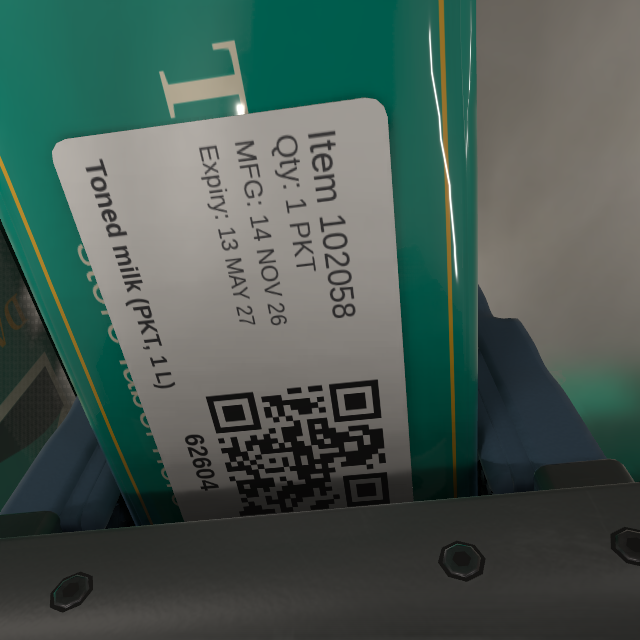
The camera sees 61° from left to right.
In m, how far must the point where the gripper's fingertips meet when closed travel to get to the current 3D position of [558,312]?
0.090

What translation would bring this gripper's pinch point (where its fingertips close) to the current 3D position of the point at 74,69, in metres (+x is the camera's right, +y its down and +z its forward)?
(-0.024, -0.029, -0.095)

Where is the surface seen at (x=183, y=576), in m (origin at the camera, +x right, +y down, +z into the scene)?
(-0.015, 0.029, 0.061)

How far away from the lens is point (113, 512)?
3.78 inches

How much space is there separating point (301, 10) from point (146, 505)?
0.077 metres

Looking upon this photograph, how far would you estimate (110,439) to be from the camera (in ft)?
0.276

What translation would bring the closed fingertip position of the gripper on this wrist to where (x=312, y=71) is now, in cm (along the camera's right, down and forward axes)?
(0.1, -2.9, -9.6)

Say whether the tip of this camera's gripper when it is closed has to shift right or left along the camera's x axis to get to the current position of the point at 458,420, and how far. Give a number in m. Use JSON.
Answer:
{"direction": "right", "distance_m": 0.023}

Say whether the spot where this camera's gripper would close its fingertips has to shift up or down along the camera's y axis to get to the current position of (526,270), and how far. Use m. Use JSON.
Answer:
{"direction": "up", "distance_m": 0.019}

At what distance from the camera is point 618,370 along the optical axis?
199mm

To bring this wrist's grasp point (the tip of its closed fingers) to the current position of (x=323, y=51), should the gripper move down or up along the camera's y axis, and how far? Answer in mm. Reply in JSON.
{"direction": "up", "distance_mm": 31}

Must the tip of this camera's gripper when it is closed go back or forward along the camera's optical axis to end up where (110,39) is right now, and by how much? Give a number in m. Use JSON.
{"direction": "back", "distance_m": 0.097}

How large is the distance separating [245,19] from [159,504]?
0.241ft

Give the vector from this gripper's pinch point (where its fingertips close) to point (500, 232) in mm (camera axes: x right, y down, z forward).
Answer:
(59, -30, 20)

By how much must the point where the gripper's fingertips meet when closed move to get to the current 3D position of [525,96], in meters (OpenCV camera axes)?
(0.060, -0.066, 0.000)

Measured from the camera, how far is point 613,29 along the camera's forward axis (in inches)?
5.72

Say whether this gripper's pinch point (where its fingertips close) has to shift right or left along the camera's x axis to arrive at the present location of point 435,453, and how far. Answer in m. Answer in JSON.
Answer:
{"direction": "right", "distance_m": 0.020}

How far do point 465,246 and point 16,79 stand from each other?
55 mm

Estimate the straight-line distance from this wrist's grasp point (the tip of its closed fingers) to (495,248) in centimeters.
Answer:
6.8

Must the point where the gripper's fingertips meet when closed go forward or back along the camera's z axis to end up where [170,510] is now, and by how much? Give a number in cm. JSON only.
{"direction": "back", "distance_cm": 6.2}
